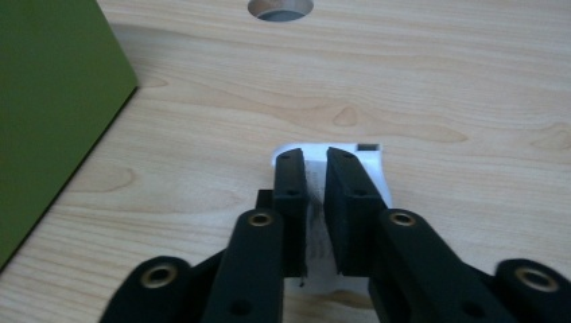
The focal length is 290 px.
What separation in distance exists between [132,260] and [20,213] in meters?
0.047

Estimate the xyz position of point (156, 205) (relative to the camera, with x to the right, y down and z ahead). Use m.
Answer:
(-0.055, 0.019, 0.125)

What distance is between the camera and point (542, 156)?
0.438ft

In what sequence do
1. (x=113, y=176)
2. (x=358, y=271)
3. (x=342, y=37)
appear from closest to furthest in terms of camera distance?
(x=358, y=271) → (x=113, y=176) → (x=342, y=37)

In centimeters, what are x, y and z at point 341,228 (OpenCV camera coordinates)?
(1.5, 1.8, 8.0)

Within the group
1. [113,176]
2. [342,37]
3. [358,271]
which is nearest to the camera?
[358,271]

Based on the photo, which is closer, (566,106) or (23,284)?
(23,284)

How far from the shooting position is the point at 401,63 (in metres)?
0.175

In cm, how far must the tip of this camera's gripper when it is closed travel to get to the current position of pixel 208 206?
4.5

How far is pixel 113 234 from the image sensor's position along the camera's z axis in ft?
0.385

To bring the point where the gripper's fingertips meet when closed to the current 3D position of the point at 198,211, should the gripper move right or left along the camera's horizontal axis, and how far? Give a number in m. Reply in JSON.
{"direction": "left", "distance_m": 0.045}

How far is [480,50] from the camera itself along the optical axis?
0.180 meters

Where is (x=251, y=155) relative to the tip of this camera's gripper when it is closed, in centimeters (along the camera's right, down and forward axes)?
(-2.5, -0.9, 2.6)

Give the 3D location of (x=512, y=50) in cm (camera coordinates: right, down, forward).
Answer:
(14.0, -6.8, 17.9)

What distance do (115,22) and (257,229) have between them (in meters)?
0.221

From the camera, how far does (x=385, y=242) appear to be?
0.217ft

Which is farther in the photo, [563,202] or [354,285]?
[563,202]

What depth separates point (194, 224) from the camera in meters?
0.119

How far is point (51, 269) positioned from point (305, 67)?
0.154 meters

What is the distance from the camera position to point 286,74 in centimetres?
17.2

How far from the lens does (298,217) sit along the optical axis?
3.00 inches

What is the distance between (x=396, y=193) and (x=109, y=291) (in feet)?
0.384

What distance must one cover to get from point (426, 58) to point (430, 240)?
0.149 metres

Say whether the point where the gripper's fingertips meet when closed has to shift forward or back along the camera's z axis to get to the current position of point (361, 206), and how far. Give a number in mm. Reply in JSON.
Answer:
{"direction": "back", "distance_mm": 38}

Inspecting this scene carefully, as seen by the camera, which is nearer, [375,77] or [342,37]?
[375,77]

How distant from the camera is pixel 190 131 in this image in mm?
149

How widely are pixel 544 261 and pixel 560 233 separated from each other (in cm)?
1.6
